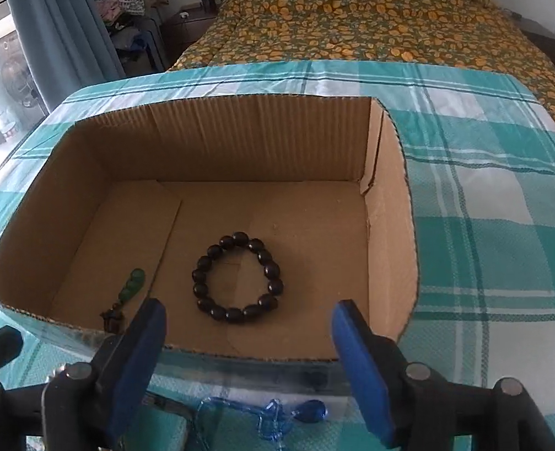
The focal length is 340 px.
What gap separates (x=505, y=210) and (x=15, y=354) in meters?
0.39

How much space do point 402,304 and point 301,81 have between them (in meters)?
0.39

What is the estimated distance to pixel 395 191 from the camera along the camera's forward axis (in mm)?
207

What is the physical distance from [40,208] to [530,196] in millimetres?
473

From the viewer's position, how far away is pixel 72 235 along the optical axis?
0.29m

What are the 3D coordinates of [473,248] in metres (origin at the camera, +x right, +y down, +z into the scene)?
(0.166, 0.021, 0.252)

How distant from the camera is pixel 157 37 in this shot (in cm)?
188.4

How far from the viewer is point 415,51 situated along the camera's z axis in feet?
3.73

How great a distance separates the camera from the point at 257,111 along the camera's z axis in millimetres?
264

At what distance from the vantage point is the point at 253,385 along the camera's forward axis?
19.4 cm

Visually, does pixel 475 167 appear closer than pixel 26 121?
Yes

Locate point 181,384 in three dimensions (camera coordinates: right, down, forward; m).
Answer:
(-0.064, 0.111, 0.209)

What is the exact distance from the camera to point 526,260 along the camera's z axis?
235 millimetres

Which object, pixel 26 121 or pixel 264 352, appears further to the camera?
pixel 26 121

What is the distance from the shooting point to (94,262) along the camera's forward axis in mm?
280

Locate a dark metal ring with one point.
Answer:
(157,450)

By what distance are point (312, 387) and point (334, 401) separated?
31 millimetres

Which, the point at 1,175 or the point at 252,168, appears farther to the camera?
the point at 1,175
